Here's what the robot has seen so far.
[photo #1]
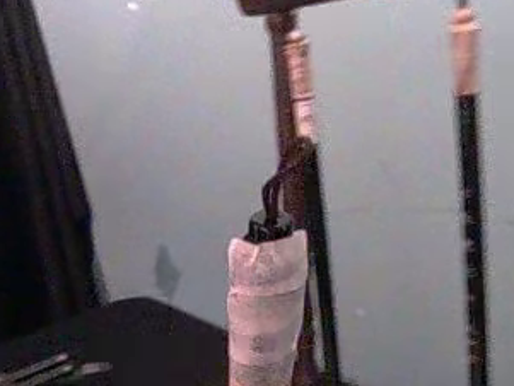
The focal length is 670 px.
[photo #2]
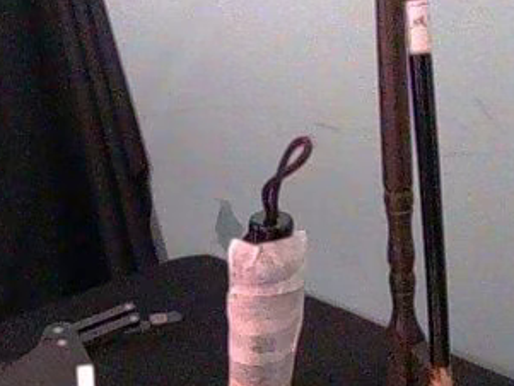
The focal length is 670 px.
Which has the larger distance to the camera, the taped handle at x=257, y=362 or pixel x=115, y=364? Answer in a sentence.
Out of the taped handle at x=257, y=362 and pixel x=115, y=364, the one further from the camera is pixel x=115, y=364.

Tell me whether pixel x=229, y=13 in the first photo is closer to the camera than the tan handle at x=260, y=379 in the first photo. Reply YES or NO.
NO

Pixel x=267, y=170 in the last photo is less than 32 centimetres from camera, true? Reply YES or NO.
NO

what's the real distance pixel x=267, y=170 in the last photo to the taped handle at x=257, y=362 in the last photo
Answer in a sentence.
The Euclidean distance from pixel x=267, y=170 in the last photo to the taped handle at x=257, y=362 in the last photo measures 59.8 centimetres.

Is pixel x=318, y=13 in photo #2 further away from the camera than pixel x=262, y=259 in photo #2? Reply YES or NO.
YES

